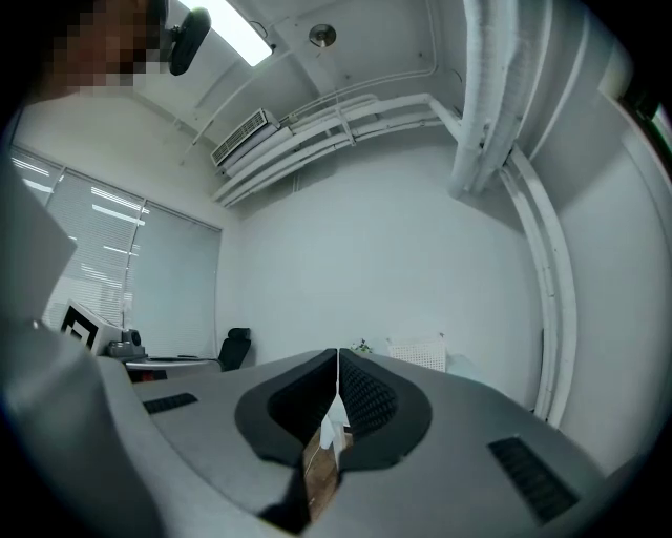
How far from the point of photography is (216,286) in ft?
5.869

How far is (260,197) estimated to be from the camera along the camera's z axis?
219.6cm

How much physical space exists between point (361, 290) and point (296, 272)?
714 millimetres

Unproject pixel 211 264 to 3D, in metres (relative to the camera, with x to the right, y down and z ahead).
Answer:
(-1.668, -0.048, 1.778)

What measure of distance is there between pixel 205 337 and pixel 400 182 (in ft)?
9.062

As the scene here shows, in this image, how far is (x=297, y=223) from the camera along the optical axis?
1.751 m

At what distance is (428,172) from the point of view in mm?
1249

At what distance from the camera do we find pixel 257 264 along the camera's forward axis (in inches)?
75.07

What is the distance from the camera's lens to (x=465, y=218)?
3.495 feet

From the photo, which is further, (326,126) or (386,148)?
(386,148)

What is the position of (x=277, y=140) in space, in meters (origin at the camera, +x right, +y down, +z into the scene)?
(-0.619, -1.320, 1.323)

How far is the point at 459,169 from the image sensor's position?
85.2 cm

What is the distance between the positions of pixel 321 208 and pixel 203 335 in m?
2.062

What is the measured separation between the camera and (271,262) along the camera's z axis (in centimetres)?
180.4

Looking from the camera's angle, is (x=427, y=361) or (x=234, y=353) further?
(x=234, y=353)

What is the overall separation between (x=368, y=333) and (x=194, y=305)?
1.964m

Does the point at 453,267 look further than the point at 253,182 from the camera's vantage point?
No

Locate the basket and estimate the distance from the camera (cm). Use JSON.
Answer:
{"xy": [418, 351], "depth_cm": 81.7}
